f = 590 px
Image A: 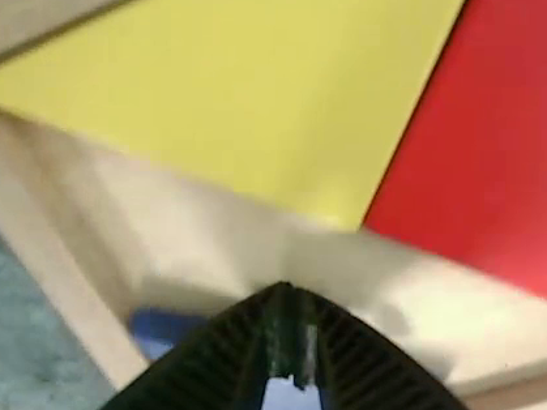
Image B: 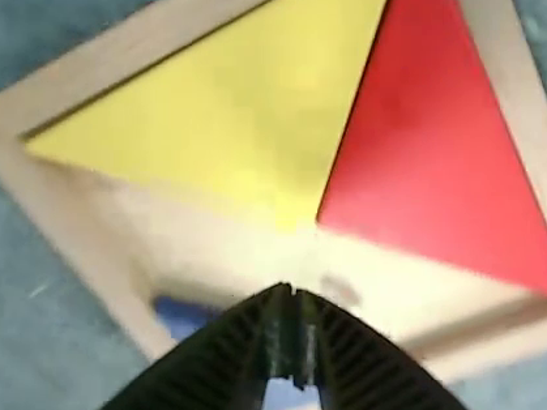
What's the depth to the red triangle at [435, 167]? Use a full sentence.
The distance between the lens and the red triangle at [435, 167] is 5.1 inches.

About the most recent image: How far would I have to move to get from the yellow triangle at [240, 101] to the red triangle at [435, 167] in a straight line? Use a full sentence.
The direct distance between the yellow triangle at [240, 101] and the red triangle at [435, 167] works out to 1.8 inches.

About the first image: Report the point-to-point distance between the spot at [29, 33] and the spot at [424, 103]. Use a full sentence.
As the crow flies, the spot at [29, 33] to the spot at [424, 103] is 2.5 inches.

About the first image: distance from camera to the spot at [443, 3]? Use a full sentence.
Measured from the camera, the spot at [443, 3] is 3.4 inches away.

